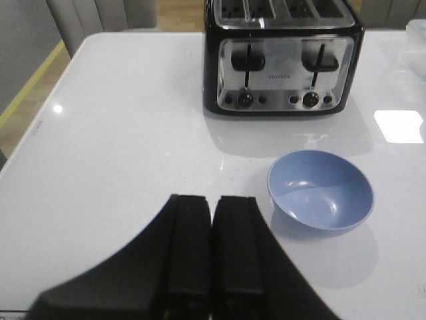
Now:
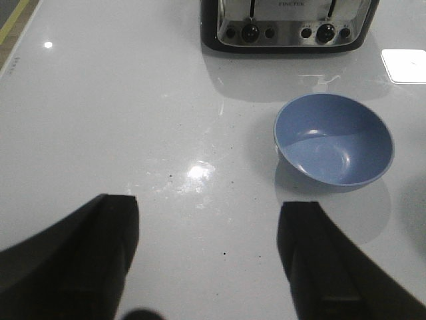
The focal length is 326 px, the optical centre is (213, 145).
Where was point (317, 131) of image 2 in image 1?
[306, 183]
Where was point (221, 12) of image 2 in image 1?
[220, 83]
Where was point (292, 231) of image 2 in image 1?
on the gripper
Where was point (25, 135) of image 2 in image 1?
[45, 187]
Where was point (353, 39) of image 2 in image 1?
[335, 104]
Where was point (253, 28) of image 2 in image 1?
[248, 96]
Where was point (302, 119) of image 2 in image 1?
[293, 171]
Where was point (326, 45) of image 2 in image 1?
[312, 109]
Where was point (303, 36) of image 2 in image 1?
[291, 102]
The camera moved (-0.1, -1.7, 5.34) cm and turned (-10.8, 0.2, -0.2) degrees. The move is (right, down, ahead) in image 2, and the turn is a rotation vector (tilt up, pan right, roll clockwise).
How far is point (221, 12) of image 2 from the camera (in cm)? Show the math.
Match in image 1: (220, 83)
Lens distortion: small
Corrected for the turn = (220, 83) rotated by (10.8, -0.2, 0.2) degrees = (220, 16)
Shift in y = 16 - 12 = 4 px, too small to triangulate
Depth by eye ≈ 48.3 cm
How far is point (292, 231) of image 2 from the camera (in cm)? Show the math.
Match in image 1: it moves with the camera, so can't triangulate
Depth by eye ≈ 9.5 cm
